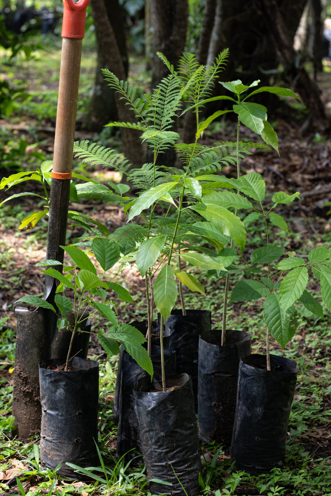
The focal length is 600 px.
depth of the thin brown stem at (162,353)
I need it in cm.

104.5 centimetres

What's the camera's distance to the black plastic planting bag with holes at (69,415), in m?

1.067 metres

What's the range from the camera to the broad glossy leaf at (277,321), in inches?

39.7 inches

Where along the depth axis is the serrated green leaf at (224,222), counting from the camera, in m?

0.944 metres

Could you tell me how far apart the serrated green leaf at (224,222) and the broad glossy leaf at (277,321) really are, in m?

0.200 metres

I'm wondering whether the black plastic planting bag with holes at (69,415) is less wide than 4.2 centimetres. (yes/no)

No

